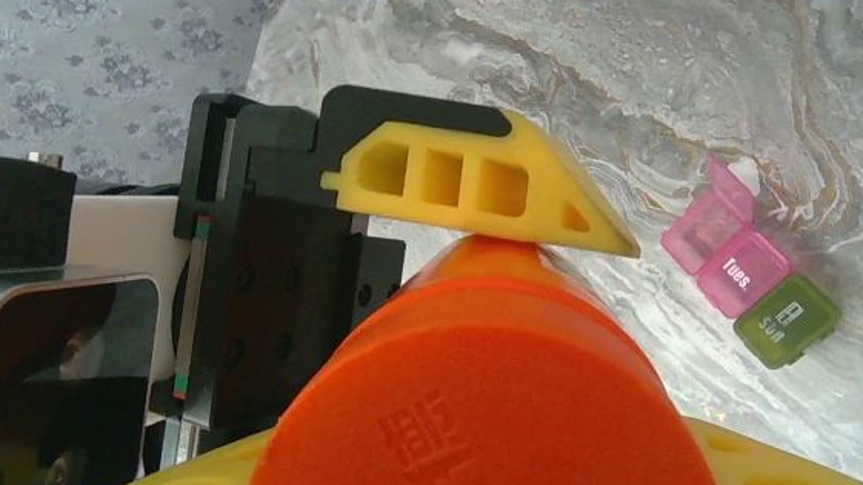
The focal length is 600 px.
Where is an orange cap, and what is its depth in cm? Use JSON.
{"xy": [486, 442], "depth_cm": 5.9}
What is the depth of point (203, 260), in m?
0.14
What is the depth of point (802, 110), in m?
0.30
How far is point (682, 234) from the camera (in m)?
0.32
